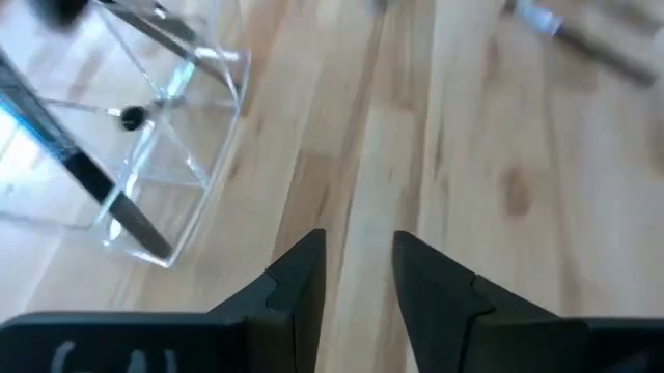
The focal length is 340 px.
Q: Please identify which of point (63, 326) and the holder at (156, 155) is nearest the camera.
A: Should be point (63, 326).
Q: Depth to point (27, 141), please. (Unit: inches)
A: Maybe 9.5 inches.
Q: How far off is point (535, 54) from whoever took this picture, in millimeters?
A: 276 millimeters, roughly.
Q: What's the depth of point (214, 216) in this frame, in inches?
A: Roughly 8.6 inches from the viewpoint.
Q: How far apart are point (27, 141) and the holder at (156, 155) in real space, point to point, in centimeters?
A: 9.8 centimeters
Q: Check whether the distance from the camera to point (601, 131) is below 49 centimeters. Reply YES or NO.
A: YES.
